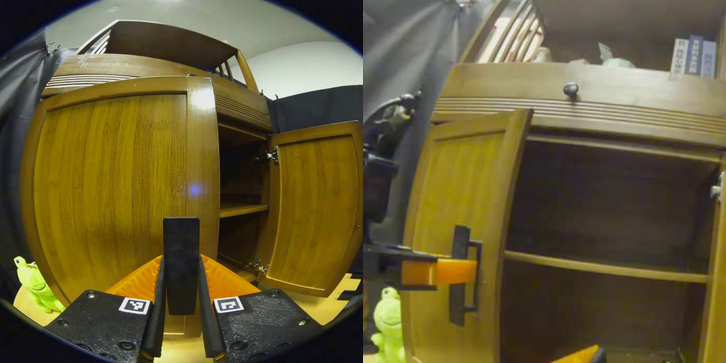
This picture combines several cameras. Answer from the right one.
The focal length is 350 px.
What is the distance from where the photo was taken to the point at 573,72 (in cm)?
59.5

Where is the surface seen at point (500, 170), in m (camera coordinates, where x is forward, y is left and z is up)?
(0.445, 0.059, 0.017)

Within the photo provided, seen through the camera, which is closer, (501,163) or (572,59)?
(501,163)

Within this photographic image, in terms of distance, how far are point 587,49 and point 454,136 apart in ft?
2.261

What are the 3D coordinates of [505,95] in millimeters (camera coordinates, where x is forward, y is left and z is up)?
(615, 84, 176)

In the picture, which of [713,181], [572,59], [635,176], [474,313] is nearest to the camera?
[474,313]

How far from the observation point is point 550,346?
810mm

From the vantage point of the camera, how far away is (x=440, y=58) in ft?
3.645

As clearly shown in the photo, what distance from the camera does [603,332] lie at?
2.623ft

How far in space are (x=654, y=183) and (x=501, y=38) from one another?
59.5 cm

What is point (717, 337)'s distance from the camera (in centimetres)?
38.2

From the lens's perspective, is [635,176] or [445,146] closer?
[445,146]

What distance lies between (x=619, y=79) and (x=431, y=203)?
0.404 meters

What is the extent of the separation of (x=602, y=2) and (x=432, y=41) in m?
0.604

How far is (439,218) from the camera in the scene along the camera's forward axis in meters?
0.546

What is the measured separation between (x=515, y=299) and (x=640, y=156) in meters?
0.565

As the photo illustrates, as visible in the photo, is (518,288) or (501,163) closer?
(501,163)

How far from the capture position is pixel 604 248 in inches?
32.72

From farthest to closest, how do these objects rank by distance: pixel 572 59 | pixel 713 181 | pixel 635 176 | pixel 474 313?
1. pixel 572 59
2. pixel 635 176
3. pixel 713 181
4. pixel 474 313

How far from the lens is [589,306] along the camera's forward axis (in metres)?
0.823

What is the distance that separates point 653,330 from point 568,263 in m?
0.432

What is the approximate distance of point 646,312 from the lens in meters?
0.780

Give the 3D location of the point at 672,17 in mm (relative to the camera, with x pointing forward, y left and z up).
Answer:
(841, -315, 555)
